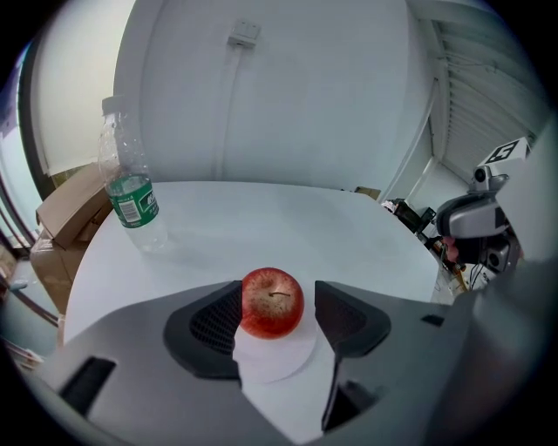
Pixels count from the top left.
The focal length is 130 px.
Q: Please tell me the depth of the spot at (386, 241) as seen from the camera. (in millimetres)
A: 387
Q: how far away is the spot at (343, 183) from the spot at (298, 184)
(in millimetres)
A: 418
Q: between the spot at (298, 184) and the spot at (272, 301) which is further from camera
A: spot at (298, 184)
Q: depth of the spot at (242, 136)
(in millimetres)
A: 409
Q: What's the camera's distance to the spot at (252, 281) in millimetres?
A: 130
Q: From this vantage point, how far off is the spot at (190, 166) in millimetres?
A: 391
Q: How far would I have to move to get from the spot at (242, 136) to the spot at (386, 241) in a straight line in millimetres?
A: 631
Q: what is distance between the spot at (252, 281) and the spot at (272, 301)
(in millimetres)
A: 30
